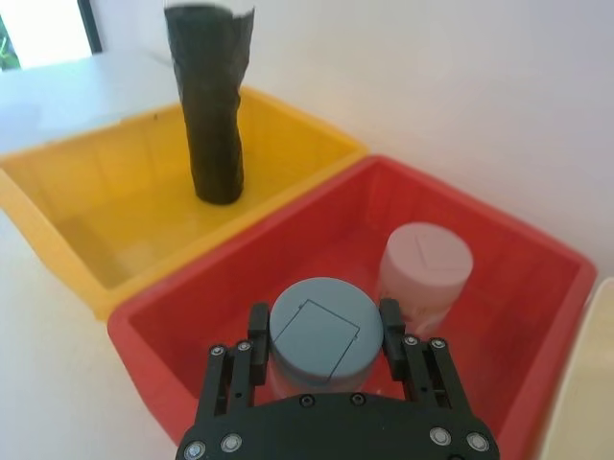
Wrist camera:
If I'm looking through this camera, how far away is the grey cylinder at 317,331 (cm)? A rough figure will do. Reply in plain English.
Relative to the camera, the grey cylinder at 317,331 sits at a depth of 17 cm.
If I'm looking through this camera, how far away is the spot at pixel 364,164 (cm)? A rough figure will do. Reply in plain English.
Relative to the camera, the spot at pixel 364,164 sits at a depth of 31 cm.
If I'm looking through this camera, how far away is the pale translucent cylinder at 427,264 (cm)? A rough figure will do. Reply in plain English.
Relative to the camera, the pale translucent cylinder at 427,264 sits at a depth of 21 cm.
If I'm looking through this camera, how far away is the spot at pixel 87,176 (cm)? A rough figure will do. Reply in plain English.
Relative to the camera, the spot at pixel 87,176 sits at a depth of 33 cm.
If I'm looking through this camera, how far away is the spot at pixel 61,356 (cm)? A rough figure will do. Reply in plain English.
Relative to the camera, the spot at pixel 61,356 sits at a depth of 24 cm.
